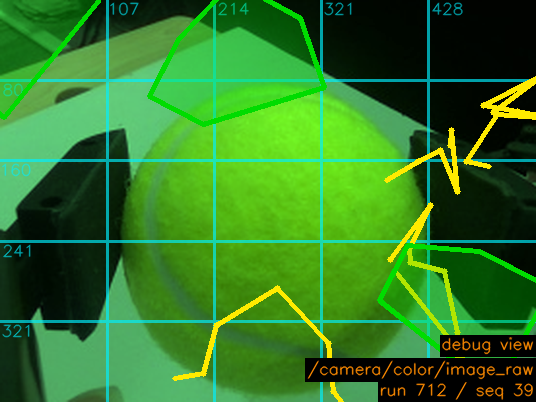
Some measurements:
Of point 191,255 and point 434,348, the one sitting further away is point 434,348.
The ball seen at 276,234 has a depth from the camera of 6.1 centimeters.
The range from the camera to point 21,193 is 30.6 centimeters.
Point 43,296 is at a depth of 7.5 centimeters.
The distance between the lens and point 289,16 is 126.8 centimeters.
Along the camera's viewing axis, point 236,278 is 6.1 centimeters out.
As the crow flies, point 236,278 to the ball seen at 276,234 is 0.9 centimeters.
